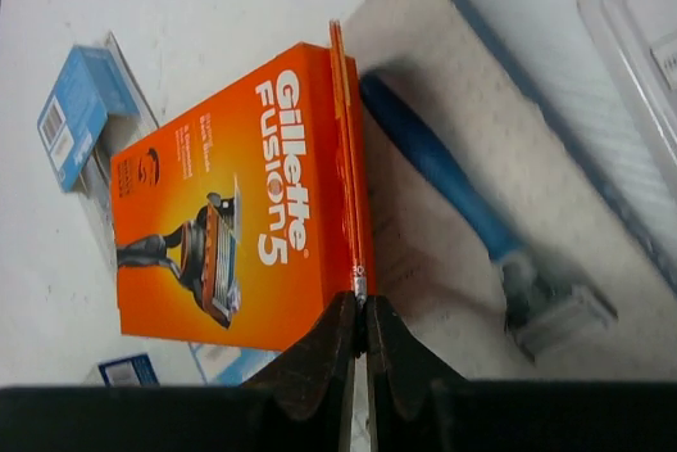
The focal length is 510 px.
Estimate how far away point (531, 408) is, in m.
0.032
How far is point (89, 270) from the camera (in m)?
0.382
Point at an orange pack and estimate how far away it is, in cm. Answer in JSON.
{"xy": [241, 202], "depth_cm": 18.6}
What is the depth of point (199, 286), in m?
0.210
